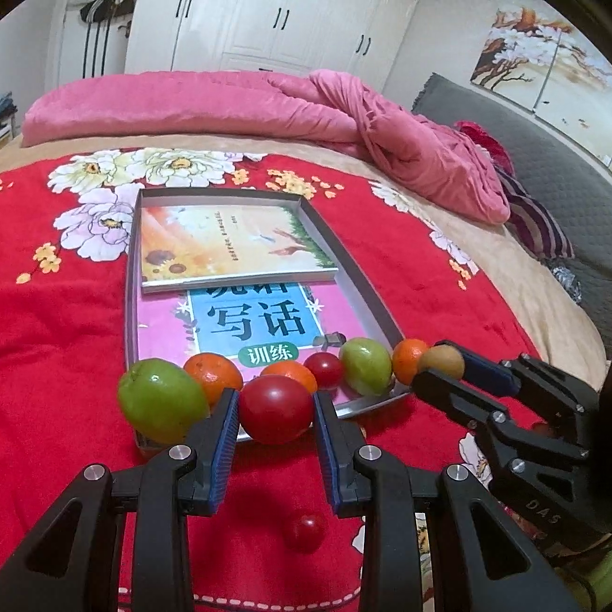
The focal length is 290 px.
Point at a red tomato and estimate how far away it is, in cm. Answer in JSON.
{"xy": [276, 408], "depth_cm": 10.6}
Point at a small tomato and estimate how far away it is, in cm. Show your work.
Location: (325, 370)
Endpoints: (316, 352), (337, 388)
Span in the image = √((337 − 316)² + (388 − 352)²) = 42 px
Real span ≈ 3.2 cm
Depth = focal length × real span ÷ span in the image = 290 × 3.2 ÷ 42 = 22.1 cm
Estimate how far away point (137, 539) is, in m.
0.04
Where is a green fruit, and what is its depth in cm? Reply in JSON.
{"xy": [162, 400], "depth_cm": 12.7}
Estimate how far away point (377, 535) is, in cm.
4.8
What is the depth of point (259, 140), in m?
0.61
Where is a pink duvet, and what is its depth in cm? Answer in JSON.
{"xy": [237, 108], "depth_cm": 55.4}
